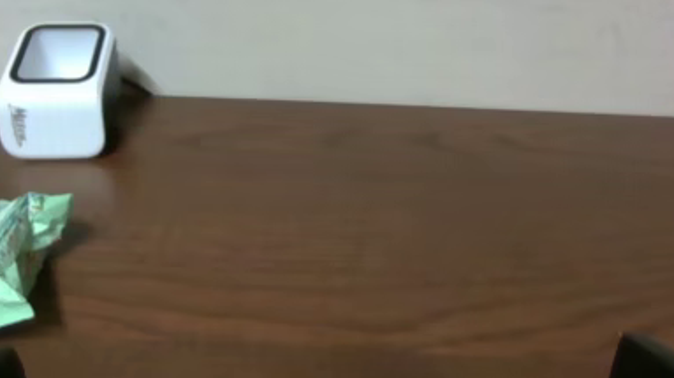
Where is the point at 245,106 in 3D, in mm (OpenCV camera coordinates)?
(-96, -86, 594)

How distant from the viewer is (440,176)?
489mm

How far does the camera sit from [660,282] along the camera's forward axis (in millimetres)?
383

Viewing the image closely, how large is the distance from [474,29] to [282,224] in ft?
0.994

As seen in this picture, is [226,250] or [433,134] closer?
[226,250]

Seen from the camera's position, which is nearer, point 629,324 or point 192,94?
point 629,324

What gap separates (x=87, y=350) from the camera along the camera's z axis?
1.000ft

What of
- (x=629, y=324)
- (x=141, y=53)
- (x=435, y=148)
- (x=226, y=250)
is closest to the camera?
(x=629, y=324)

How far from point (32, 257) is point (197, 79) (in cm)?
31.4

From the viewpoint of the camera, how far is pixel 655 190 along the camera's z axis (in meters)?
0.486

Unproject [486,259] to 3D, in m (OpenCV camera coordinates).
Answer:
(0.101, 0.048, 0.393)

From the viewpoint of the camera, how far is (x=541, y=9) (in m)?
0.569

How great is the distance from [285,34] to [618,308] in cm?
39.1

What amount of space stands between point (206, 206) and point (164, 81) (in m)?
0.233

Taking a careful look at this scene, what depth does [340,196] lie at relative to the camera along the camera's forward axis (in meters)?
0.453

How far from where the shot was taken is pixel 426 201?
0.454 m

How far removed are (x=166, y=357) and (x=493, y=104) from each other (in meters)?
0.447

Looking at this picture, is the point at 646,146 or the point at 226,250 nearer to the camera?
the point at 226,250

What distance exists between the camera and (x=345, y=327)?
0.332 m

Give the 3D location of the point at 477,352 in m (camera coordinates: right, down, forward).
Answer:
(0.078, 0.091, 0.321)

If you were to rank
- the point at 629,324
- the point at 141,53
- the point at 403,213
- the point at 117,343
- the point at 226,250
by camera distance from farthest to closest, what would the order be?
the point at 141,53 → the point at 403,213 → the point at 226,250 → the point at 629,324 → the point at 117,343

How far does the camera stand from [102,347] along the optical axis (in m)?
0.308

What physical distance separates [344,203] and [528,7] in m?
0.290
